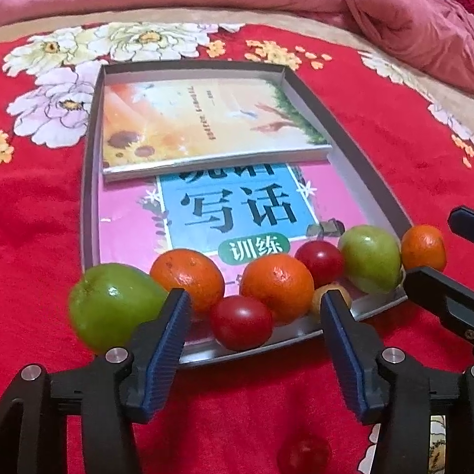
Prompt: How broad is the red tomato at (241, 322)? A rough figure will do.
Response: My estimate is 0.03 meters.

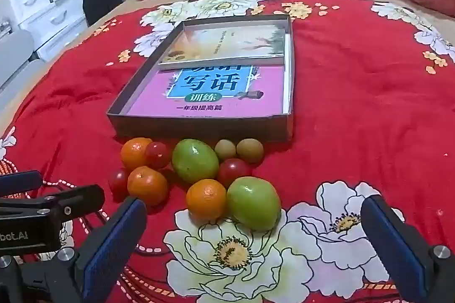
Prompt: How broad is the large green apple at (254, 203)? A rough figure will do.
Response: My estimate is 0.05 meters.

